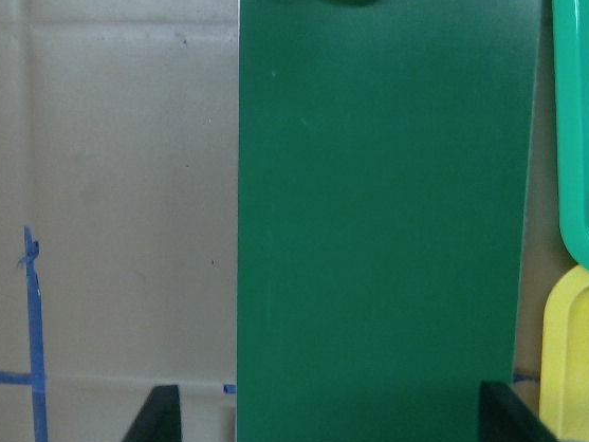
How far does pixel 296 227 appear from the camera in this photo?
10.09 inches

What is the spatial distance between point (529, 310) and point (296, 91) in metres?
0.215

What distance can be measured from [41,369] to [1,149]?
0.526 feet

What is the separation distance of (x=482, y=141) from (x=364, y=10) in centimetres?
8.8

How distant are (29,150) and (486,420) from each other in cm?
32.5

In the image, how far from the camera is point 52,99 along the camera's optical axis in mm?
329

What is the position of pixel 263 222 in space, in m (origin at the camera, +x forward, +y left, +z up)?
(0.257, 0.016, -0.001)

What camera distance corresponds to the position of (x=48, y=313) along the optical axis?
0.351 m

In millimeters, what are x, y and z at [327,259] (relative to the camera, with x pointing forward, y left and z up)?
(258, -17, -20)

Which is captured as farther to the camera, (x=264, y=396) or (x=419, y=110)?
(x=264, y=396)

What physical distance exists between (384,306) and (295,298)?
0.047m

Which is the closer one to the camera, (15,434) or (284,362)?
(284,362)

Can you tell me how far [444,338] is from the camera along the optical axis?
0.852 feet

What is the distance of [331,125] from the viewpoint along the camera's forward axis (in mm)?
248

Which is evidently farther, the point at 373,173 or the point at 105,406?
the point at 105,406

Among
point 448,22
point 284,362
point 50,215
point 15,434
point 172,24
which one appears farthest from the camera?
point 15,434

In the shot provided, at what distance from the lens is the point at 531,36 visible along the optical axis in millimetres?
236

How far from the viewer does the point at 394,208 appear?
9.92 inches

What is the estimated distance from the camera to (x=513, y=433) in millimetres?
123

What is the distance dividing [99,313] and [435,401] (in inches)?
9.14

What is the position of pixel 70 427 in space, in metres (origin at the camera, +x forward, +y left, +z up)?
(0.363, 0.166, -0.153)

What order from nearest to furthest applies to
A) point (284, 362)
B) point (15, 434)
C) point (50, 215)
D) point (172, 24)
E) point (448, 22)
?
point (448, 22) < point (284, 362) < point (172, 24) < point (50, 215) < point (15, 434)

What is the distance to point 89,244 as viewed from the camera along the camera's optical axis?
1.121 ft
